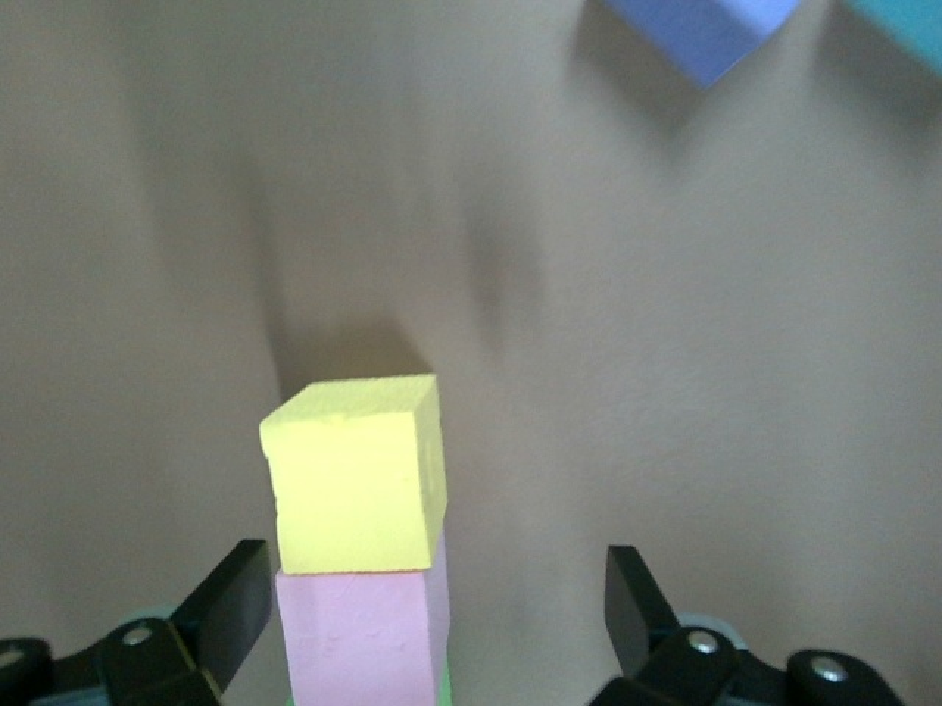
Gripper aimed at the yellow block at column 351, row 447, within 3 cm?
No

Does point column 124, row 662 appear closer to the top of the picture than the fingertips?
No.

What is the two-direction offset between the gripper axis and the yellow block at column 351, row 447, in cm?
It's 3.4 cm left and 2.7 cm up in the gripper's frame.

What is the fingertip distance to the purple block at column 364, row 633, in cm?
About 7.5 cm from the purple block at column 364, row 633.

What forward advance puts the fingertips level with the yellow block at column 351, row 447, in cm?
That'd be 4.3 cm.

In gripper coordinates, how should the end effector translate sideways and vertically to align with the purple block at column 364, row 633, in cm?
To center the purple block at column 364, row 633 on the tool axis, the gripper moves 3.2 cm left and 4.7 cm down.

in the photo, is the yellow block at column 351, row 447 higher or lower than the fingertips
In the photo, the yellow block at column 351, row 447 appears higher than the fingertips.

